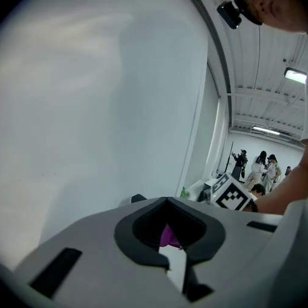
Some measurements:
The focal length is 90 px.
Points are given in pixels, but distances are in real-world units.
The distance separating the spot at pixel [108, 86] and the spot at pixel [98, 206] is roughly 36.0 centimetres.
The spot at pixel [198, 149] is at a depth of 146.2 centimetres.
From the camera's viewpoint, the farther of the spot at pixel [235, 143] and the spot at pixel [174, 78] is the spot at pixel [235, 143].
The spot at pixel [98, 206] lies at roughly 25.7 centimetres from the camera.
Of the spot at pixel [108, 86] and the spot at pixel [212, 90], the one nearer the lens is the spot at pixel [108, 86].
In camera coordinates, the spot at pixel [95, 125] has a depth of 21.3 centimetres.
Measured point to point, the spot at pixel [174, 78] and the spot at pixel [198, 149] are 133.9 centimetres apart.
